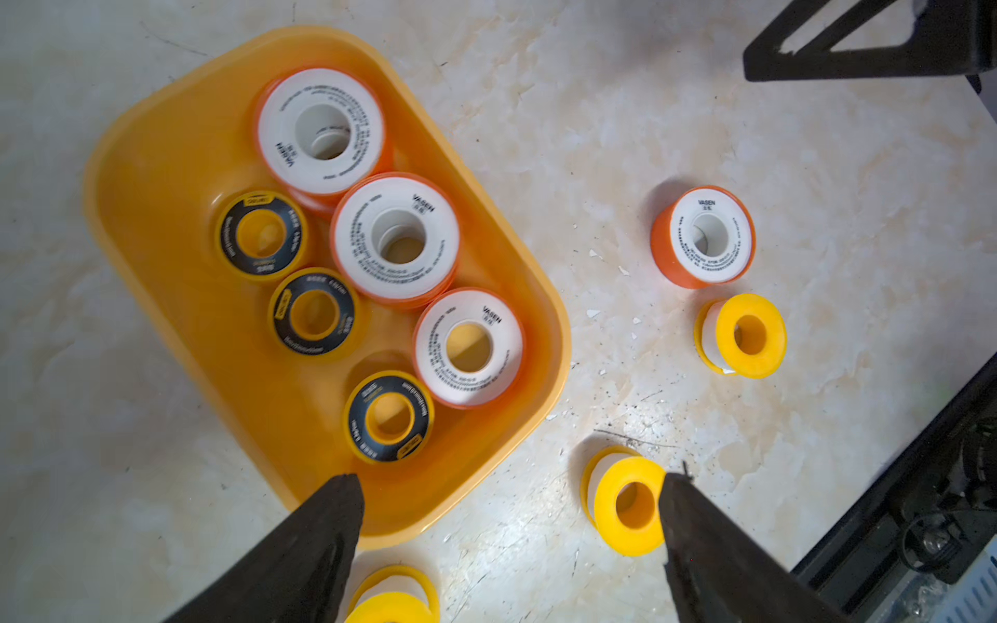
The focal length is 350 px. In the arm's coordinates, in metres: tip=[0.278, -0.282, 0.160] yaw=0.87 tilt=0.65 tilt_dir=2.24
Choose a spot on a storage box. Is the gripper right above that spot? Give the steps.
Storage box: at (162, 162)
Spot straight below the gripper: (472, 422)
Gap right in the picture ≈ -0.173 m
Gap up in the picture ≈ 0.135 m
Picture right, in the arm's axes = (cos(yaw), sin(yaw)) = (cos(0.87), sin(0.87)) = (0.645, 0.764)
Picture up, in the arm's axes = (-sin(yaw), cos(yaw)) = (-0.764, 0.645)
Move = gap right · picture right + gap up · picture up = -0.173 · (0.645, 0.764) + 0.135 · (-0.764, 0.645) = (-0.215, -0.045) m
New position = tip + move = (0.278, -0.282) + (-0.215, -0.045) = (0.063, -0.327) m
Length of the move = √((-0.215)² + (-0.045)²) = 0.220 m
Lined up (within 0.02 m)? 0.220 ≥ 0.02, so no
